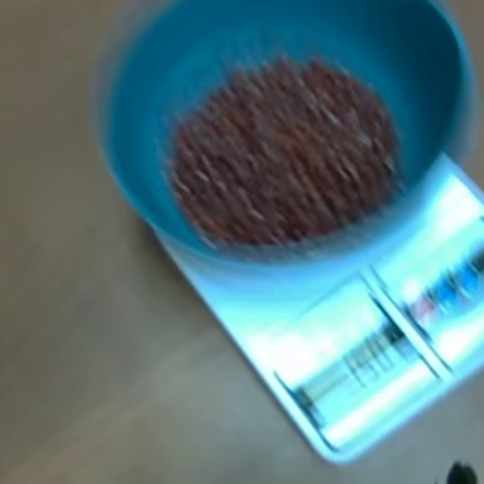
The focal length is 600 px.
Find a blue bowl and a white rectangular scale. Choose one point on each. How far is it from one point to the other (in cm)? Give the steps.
Blue bowl: pixel (344, 13), depth ≈ 31.2 cm
White rectangular scale: pixel (364, 327), depth ≈ 32.2 cm
Offset in the image plane ≈ 16.5 cm
Depth offset = 32.2 − 31.2 = 1.0 cm
Total distance = √(offset in the image plane² + depth offset²) = √(16.5² + 1.0²) = 16.5 cm
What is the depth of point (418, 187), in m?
0.294
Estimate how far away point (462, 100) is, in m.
0.267
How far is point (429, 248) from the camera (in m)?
0.324
